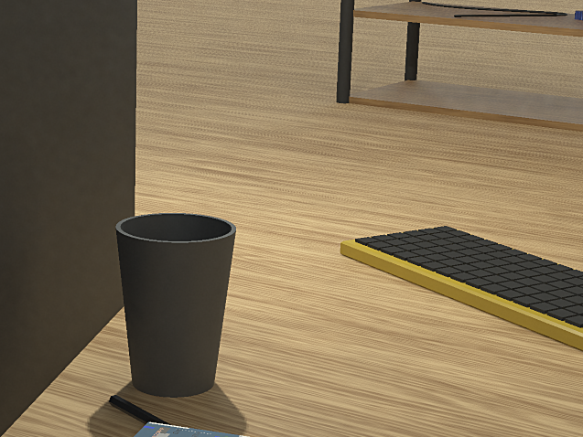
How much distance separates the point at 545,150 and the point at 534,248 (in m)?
0.532

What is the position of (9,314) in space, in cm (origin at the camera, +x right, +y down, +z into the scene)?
(-17.1, 5.8, 81.1)

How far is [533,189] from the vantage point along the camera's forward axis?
1558 mm

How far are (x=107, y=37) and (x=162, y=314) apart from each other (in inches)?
8.88

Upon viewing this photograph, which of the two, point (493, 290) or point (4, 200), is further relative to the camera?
point (493, 290)

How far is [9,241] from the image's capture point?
80.1cm

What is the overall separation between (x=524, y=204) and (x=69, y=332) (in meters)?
0.694

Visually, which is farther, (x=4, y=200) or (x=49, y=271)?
(x=49, y=271)

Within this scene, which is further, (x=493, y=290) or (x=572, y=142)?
(x=572, y=142)

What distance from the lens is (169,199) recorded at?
1.438 meters

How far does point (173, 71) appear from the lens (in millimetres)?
2422

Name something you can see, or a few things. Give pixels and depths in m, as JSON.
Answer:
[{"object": "keyboard", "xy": [521, 291], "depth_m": 1.095}, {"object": "cup", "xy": [174, 298], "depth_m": 0.861}]

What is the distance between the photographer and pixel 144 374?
88.6 centimetres

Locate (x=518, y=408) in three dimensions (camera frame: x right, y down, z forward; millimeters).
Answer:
(150, 126, 890)

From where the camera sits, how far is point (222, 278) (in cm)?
87.7

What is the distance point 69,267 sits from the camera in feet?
3.021

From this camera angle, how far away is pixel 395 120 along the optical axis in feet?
6.554

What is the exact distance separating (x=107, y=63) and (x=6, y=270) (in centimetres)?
22.9
